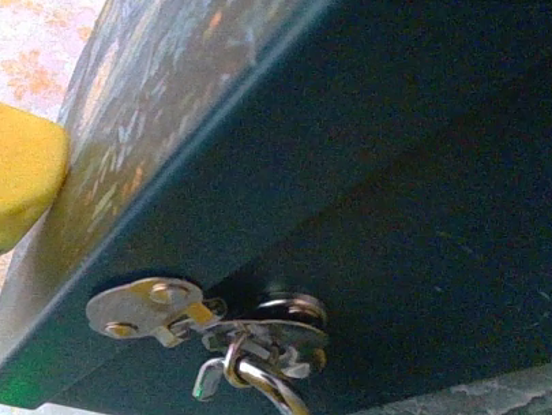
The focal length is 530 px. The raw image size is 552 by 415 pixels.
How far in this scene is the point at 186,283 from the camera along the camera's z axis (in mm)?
65

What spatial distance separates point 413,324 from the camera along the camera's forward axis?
3.23 inches

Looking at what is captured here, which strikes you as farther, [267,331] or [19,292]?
[19,292]

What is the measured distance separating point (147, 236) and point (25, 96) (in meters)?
0.616

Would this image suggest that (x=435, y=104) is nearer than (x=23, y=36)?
Yes

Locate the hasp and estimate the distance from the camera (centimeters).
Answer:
[202,316], 7.4 centimeters

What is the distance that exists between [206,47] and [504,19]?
0.027 m

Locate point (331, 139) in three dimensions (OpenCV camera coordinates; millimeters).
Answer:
(5, -6, 45)

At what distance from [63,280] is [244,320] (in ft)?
0.087

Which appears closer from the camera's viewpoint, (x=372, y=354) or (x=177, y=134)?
(x=177, y=134)

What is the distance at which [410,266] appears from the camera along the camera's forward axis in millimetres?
69

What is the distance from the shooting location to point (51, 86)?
607mm

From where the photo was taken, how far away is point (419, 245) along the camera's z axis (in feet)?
0.214

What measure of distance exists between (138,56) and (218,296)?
40mm

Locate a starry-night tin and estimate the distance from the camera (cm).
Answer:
(405,124), 4.4 cm

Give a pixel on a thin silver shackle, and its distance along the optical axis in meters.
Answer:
[273, 391], 0.085 meters

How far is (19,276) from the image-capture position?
0.381 ft

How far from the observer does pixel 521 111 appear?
0.049m

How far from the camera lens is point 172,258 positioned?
61mm

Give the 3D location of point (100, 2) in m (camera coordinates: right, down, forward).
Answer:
(-0.207, -0.241, 0.626)
